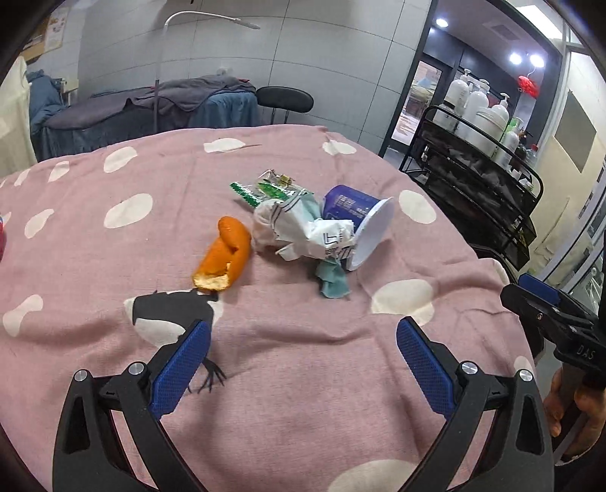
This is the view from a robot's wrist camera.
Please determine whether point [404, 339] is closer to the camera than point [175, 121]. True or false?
True.

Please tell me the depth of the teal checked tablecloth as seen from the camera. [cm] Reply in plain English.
There isn't a teal checked tablecloth in this view.

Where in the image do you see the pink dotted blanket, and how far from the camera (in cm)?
[303, 379], 12.4 cm

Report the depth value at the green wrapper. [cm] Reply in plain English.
Looks like 24.3 cm.

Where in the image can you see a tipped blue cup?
[358, 223]

